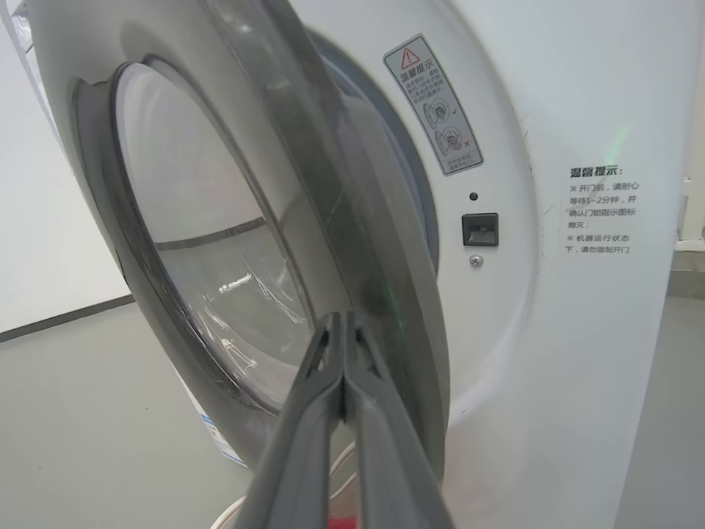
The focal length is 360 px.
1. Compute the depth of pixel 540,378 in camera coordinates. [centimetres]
about 25.4 centimetres
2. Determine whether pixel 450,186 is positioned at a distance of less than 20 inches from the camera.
yes
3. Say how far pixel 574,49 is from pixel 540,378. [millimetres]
about 198 millimetres
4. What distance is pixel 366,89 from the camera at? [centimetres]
about 23.2 centimetres
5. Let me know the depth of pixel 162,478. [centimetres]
about 68.3 centimetres
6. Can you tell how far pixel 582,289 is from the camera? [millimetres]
about 213 millimetres
